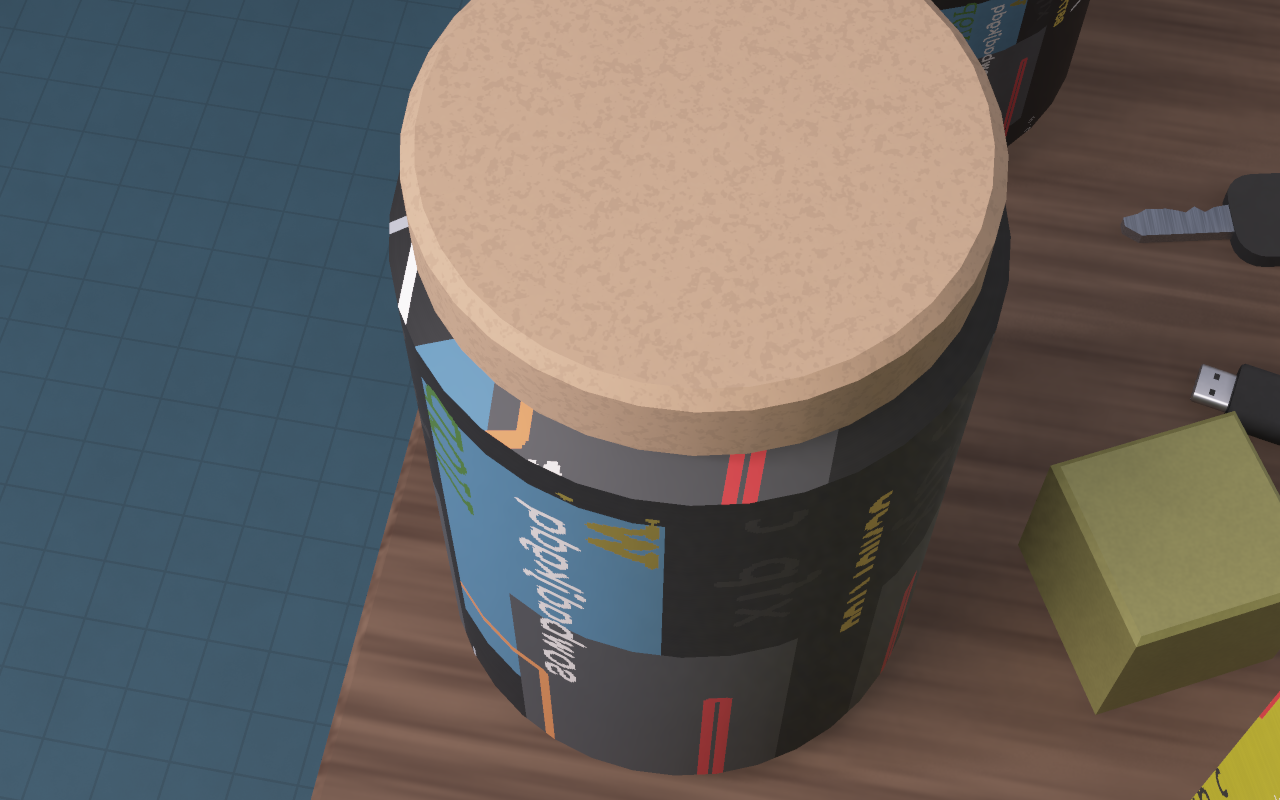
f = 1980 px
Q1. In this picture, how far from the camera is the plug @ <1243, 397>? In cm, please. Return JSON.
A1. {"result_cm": 37.0}

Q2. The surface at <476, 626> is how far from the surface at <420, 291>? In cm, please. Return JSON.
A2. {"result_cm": 9.0}

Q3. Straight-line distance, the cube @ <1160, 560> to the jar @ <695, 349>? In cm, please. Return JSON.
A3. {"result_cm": 12.6}

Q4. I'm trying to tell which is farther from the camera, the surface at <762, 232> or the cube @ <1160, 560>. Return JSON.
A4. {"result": "cube @ <1160, 560>"}

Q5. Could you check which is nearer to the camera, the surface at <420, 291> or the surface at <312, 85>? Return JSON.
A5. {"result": "surface at <420, 291>"}

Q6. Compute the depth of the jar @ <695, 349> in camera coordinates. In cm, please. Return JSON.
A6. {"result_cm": 23.0}

